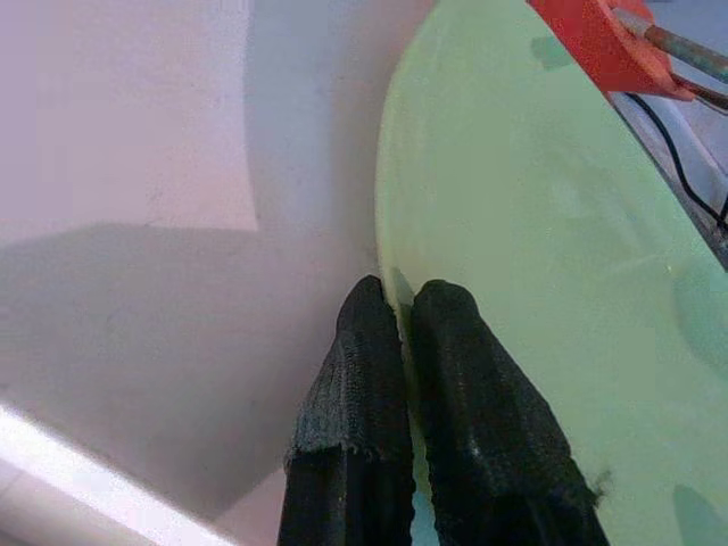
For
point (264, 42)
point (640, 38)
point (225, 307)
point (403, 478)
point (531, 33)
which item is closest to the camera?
point (403, 478)

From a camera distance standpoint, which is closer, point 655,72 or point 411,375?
point 411,375

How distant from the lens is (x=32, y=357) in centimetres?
7.0

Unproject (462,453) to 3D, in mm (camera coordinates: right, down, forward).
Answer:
(13, 24, 62)

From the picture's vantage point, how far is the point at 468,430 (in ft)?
0.20

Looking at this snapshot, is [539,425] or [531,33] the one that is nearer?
[539,425]

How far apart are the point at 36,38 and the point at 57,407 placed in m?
0.07

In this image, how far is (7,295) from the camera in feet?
0.23

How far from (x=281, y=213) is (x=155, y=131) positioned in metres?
0.03

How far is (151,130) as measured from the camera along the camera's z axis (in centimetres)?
9.7

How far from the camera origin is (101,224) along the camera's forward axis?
0.276 ft

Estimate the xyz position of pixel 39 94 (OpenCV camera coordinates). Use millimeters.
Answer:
(-62, -35, 86)

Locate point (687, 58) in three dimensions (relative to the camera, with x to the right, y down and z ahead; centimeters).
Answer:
(15.0, -10.3, 21.3)

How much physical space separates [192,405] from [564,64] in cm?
20.3

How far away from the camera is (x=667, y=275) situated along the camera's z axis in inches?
8.21

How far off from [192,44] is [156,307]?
69 millimetres

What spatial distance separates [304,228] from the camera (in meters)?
0.11

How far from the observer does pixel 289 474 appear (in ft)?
0.20

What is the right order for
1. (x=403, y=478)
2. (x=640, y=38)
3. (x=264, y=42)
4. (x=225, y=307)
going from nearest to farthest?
(x=403, y=478) → (x=225, y=307) → (x=264, y=42) → (x=640, y=38)

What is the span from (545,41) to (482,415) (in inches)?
7.24

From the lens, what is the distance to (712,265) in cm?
21.7

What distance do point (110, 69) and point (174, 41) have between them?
0.02 m
